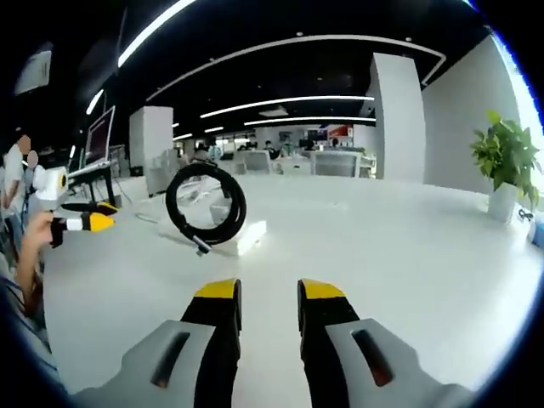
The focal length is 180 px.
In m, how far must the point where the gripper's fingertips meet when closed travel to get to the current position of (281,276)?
0.093

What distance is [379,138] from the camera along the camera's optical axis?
7.765 feet

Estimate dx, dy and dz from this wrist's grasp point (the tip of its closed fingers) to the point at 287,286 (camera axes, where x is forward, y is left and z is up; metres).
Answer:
(0.067, -0.009, -0.040)

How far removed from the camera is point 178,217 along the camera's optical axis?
0.587 ft

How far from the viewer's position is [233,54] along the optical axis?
2244mm

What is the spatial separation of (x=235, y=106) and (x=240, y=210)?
5133mm

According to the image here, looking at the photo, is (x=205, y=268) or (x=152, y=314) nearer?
(x=152, y=314)

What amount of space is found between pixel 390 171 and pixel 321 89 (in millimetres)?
2697

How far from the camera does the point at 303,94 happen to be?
3.921 metres

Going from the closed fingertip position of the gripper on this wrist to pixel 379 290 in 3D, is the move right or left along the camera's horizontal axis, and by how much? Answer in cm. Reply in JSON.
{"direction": "right", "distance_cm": 11.7}

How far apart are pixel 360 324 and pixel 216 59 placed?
361.1 centimetres

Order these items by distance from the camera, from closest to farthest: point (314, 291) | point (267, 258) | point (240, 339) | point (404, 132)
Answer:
point (314, 291), point (240, 339), point (267, 258), point (404, 132)

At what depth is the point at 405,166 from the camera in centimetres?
204.2

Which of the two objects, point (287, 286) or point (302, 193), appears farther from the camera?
point (302, 193)

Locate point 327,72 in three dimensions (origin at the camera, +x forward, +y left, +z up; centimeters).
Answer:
(279.5, -115.1, 265.2)

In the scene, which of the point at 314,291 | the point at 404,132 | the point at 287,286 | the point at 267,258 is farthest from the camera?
the point at 404,132

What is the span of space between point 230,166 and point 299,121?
313.7 cm

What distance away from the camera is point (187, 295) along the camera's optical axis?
0.169 metres

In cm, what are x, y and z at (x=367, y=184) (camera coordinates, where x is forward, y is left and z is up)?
(74.2, -44.6, 9.4)

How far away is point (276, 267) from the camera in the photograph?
235mm

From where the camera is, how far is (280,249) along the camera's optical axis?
28.7 centimetres

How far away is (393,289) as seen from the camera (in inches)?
6.39

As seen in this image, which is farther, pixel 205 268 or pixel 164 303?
pixel 205 268

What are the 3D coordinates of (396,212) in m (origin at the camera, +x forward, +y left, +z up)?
(0.416, -0.352, -0.024)

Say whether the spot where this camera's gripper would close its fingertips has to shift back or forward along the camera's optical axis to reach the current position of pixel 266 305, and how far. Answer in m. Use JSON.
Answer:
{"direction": "forward", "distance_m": 0.036}

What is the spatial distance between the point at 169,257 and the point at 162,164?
4214 mm

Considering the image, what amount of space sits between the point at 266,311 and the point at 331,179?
79.8 cm
